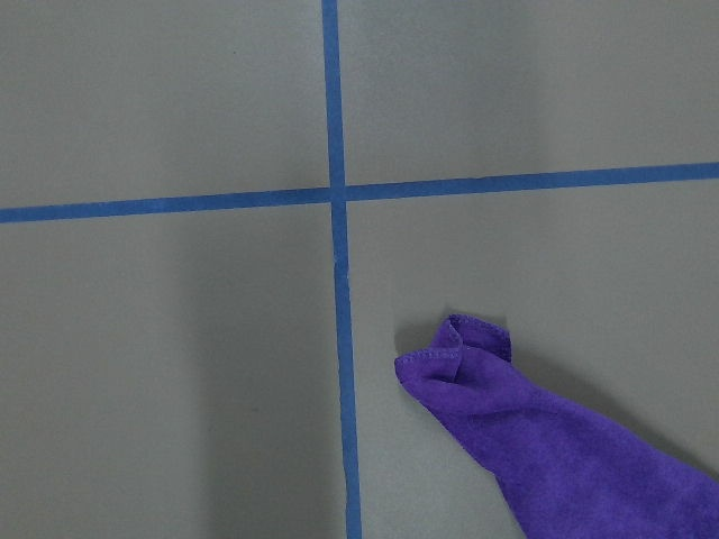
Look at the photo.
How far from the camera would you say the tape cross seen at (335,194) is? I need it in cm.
33.8cm
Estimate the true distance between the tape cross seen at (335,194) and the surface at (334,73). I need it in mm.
79mm
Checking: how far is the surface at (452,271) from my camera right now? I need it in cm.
33.3cm
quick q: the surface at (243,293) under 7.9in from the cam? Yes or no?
no
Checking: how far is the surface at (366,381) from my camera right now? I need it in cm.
33.8cm
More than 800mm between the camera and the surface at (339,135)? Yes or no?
no
